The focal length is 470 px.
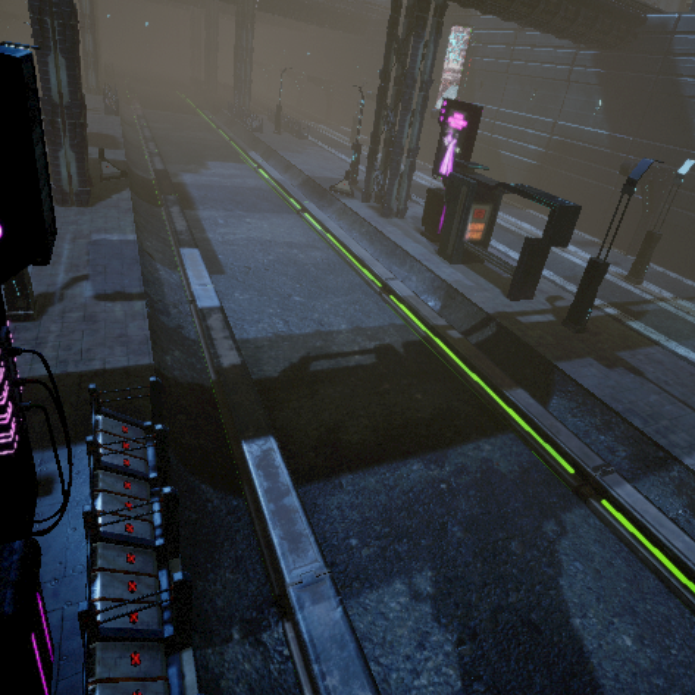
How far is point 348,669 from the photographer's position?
6336 mm

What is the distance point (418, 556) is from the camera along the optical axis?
8620 mm

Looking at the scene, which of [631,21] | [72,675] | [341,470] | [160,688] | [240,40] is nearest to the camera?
[160,688]

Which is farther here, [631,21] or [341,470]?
[631,21]

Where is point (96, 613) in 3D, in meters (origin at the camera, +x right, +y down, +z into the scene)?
(-2.40, 2.55, 5.12)

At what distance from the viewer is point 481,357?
43.9 feet

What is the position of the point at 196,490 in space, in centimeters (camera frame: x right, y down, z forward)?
(-257, 242, 877)

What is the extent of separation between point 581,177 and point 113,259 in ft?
85.5

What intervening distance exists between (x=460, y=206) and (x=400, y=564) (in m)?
13.8

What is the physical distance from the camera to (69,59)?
15735mm

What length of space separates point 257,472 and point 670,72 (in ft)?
90.1

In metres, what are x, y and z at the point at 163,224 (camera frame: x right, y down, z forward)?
(-7.85, -5.44, 20.93)

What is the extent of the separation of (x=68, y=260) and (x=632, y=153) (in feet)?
88.7

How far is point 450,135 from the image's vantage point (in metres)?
19.2

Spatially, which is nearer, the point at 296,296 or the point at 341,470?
the point at 341,470

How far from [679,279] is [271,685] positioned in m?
24.7

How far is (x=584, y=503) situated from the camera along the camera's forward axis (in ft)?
33.1

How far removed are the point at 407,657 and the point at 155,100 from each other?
65179mm

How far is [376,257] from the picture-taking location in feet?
67.5

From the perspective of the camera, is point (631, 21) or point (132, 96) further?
point (132, 96)

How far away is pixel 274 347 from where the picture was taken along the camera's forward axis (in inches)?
544

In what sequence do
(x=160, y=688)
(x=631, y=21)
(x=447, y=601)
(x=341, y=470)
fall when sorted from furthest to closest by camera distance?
(x=631, y=21) > (x=341, y=470) > (x=447, y=601) > (x=160, y=688)

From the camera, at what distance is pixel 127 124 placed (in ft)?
126
